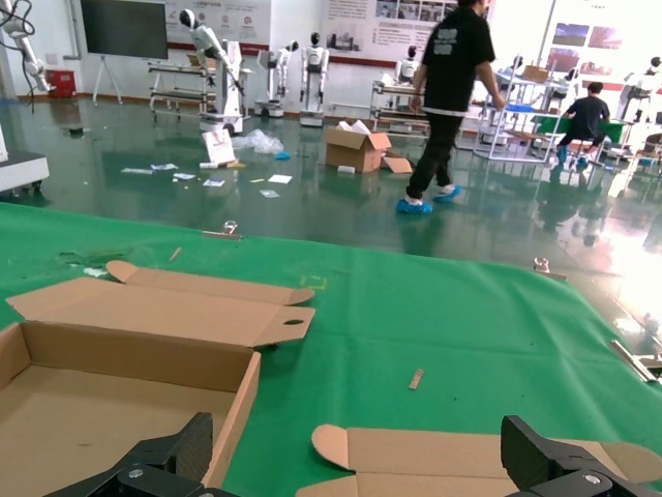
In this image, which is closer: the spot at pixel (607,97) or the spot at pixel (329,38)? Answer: The spot at pixel (607,97), I think.
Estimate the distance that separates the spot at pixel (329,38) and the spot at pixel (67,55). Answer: Best guess: 3.91 m.
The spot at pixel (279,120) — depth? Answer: The spot at pixel (279,120) sits about 6.55 m away.
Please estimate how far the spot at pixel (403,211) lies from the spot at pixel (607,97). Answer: My estimate is 3.90 m.
